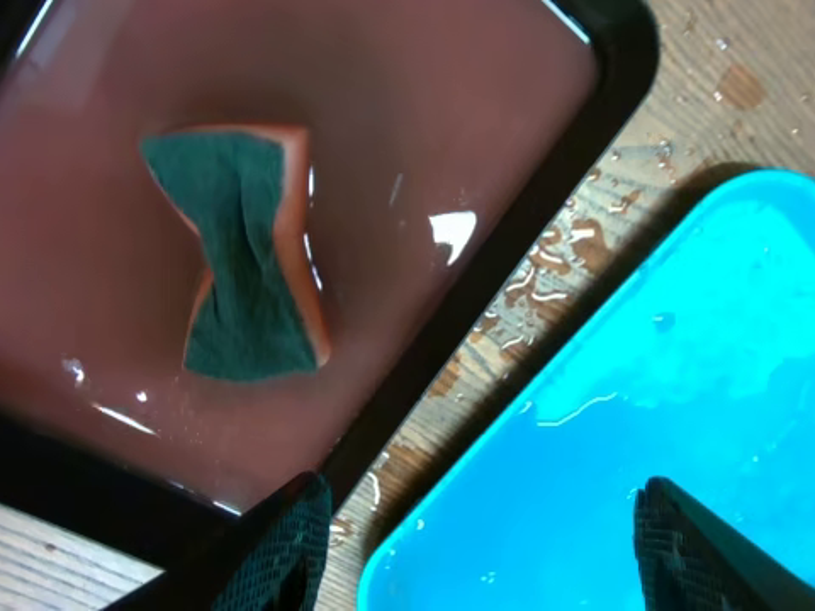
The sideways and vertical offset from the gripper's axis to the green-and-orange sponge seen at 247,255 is eight centimetres left and zero centimetres up.
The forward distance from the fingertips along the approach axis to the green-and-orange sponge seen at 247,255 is eleven centimetres.
